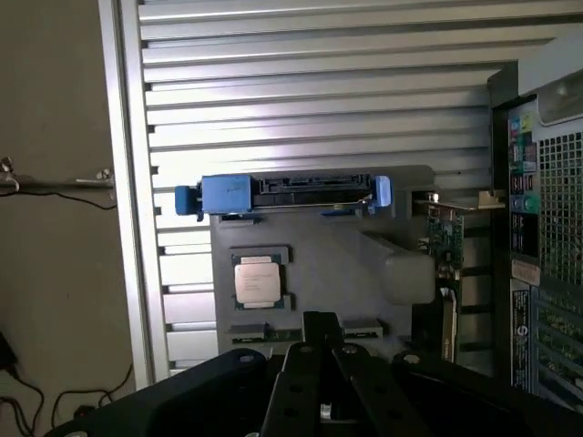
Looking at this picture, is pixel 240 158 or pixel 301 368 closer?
pixel 301 368

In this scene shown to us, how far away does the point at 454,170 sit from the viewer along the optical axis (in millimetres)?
350

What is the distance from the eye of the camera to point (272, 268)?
1.101 feet

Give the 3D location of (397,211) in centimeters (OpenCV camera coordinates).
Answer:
(9.9, -1.0, 33.2)

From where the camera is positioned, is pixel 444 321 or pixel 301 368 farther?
pixel 444 321

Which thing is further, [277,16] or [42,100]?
[42,100]

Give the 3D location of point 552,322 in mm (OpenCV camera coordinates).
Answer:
(223, 86, 302)

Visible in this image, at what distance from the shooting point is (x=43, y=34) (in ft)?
3.69

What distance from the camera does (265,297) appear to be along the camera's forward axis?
1.106 feet

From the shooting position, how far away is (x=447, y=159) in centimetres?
34.9

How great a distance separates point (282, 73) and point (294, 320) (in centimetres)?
24.1

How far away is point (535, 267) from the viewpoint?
306mm

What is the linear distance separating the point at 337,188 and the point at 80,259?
4.070 feet

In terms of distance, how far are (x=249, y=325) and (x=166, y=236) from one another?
0.395 ft

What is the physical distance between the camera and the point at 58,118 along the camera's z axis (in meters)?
1.15

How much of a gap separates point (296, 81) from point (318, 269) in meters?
0.18

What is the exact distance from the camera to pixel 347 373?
95mm

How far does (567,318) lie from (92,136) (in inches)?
50.01

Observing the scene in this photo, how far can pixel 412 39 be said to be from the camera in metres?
0.34

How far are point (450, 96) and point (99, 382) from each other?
4.541 feet

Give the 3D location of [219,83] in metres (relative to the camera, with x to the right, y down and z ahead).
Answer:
(-0.068, -0.135, 0.345)

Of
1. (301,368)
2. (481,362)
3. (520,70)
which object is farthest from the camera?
(481,362)

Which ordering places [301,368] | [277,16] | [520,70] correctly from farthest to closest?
1. [277,16]
2. [520,70]
3. [301,368]
